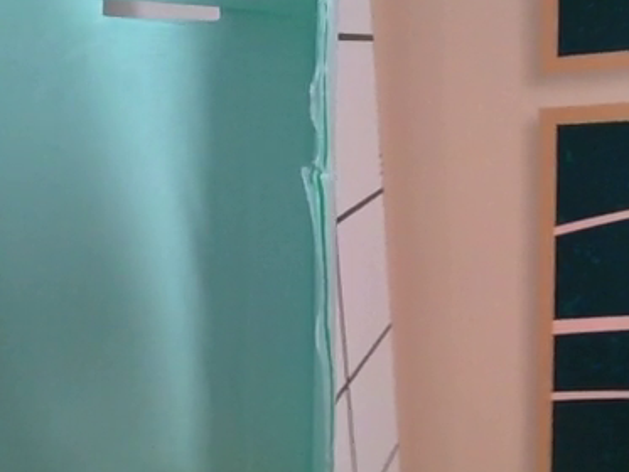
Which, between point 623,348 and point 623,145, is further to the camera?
point 623,348

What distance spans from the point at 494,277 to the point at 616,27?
0.18 m

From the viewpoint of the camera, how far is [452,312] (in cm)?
50.4

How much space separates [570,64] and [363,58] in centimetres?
13.5

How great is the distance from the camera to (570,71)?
0.44 m

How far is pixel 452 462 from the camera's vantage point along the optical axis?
0.53 m

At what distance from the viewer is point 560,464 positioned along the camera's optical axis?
0.50m

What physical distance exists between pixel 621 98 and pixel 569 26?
5.7 centimetres

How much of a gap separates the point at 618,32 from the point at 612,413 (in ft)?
0.86

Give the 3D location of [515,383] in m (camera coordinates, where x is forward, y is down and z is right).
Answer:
(0.501, 0.112, 0.152)

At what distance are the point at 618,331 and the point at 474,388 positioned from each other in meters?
0.11

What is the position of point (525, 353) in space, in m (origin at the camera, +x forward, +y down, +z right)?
(0.492, 0.088, 0.157)

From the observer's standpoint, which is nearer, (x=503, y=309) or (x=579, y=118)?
(x=579, y=118)

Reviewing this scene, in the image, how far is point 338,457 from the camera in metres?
0.39

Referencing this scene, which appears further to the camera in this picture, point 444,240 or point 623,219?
point 444,240

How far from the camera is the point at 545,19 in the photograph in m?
0.44

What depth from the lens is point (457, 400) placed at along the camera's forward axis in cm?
51.9

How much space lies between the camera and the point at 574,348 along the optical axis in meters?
0.48

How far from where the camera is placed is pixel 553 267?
1.546 ft

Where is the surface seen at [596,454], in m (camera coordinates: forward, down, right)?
(0.492, 0.164, 0.212)

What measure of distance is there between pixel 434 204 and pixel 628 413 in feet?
0.68
